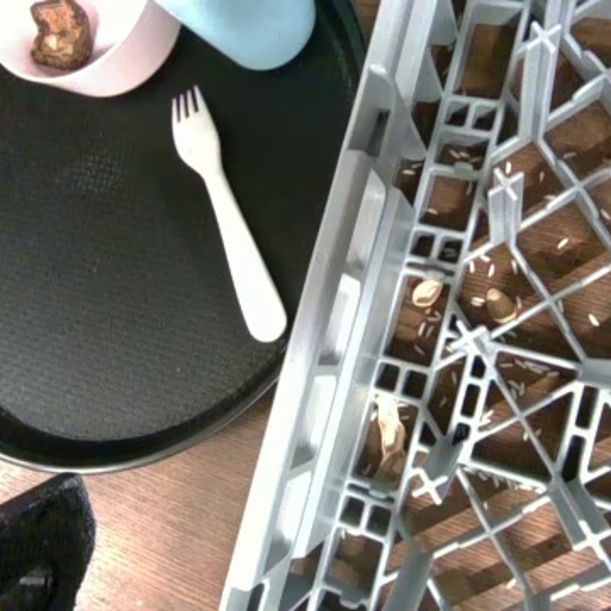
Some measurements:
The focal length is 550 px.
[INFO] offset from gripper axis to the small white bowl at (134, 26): Left 0.117 meters and up 0.085 meters.
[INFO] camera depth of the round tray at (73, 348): 0.332 meters.
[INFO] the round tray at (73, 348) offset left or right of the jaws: Left 0.169 meters.
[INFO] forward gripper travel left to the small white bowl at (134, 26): 0.257 meters.
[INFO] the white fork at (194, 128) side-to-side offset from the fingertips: Left 0.091 meters.
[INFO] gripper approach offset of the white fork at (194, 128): 0.255 meters.
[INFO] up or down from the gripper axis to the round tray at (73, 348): Down.
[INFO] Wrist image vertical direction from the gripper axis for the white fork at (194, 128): Up.
